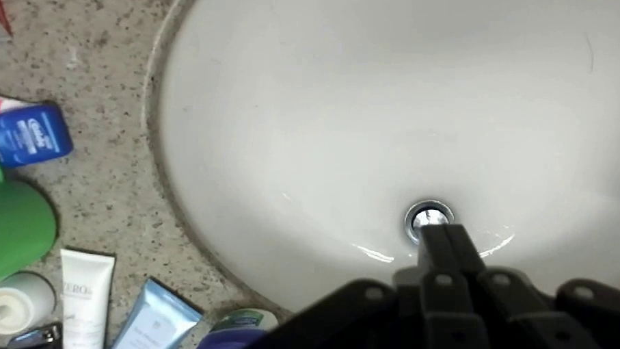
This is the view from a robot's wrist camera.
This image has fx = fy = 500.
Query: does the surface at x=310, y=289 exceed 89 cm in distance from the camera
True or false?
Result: false
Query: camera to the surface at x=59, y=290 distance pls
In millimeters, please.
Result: 434 mm
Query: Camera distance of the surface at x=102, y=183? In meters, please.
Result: 0.404 m
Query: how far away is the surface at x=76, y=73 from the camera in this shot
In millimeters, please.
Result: 388 mm
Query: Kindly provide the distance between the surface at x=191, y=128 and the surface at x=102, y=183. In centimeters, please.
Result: 8.2 cm
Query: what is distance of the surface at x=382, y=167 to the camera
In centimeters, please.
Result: 39.8 cm
